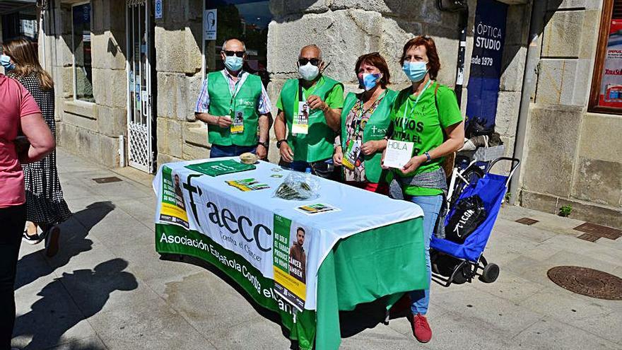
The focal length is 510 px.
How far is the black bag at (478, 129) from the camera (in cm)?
620.3
